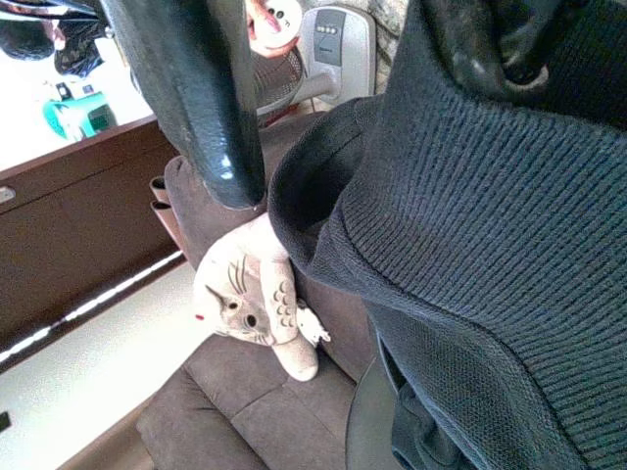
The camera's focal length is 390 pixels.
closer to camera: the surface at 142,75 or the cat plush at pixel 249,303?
The surface at 142,75 is closer.
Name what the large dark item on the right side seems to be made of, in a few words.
Ribbed knit fabric
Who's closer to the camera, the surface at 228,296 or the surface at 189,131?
The surface at 189,131 is the nearer one.
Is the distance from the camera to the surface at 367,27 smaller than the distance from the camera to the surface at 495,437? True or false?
False
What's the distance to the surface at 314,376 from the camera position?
Roughly 92.4 cm from the viewpoint.
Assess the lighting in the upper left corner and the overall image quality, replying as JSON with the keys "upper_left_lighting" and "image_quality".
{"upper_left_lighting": "overexposed", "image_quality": "somewhat grainy"}
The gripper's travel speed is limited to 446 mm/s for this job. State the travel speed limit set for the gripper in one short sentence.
The travel speed limit is 446 mm/s.
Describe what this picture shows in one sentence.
A dark ribbed piece of fabric fills the right side close to the camera, with black gripper fingers at the top and a plush cat lying on a brown couch behind.
